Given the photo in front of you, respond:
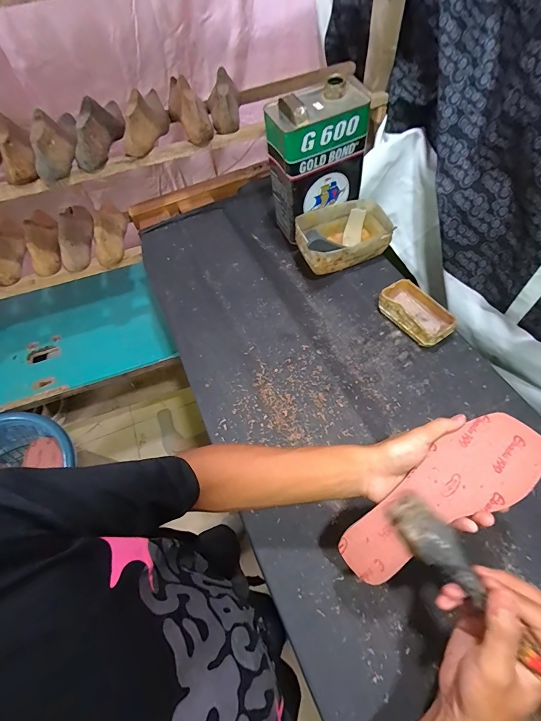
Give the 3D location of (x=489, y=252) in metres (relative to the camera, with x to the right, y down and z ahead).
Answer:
(0.427, -0.211, 0.673)

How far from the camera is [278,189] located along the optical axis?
71.2 centimetres

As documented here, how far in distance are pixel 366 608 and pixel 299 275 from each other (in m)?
0.60

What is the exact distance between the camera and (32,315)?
3.564ft

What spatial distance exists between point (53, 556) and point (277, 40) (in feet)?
4.44

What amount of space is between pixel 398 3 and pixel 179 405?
4.713ft

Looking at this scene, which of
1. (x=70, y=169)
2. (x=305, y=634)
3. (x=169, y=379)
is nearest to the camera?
(x=305, y=634)

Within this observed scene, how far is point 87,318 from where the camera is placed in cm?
107.4

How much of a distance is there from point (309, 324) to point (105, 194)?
94.5cm

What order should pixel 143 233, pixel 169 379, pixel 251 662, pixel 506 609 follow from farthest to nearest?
pixel 169 379 > pixel 143 233 > pixel 251 662 > pixel 506 609

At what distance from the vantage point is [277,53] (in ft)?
3.39

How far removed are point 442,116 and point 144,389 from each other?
1237 millimetres

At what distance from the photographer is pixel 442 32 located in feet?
1.94

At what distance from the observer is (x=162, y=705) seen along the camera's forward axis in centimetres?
21.3

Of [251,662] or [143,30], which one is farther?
[143,30]

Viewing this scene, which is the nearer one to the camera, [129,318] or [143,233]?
[143,233]

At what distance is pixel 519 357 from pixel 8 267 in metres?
1.14

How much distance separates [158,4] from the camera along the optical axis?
0.91 metres

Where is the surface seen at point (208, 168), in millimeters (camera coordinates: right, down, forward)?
(-223, -690, 1237)

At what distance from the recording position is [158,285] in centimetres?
72.8

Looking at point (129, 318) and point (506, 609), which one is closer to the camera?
point (506, 609)

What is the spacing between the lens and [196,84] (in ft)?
3.61

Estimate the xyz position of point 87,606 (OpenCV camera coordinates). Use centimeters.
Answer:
(-11.5, 15.5, 21.4)
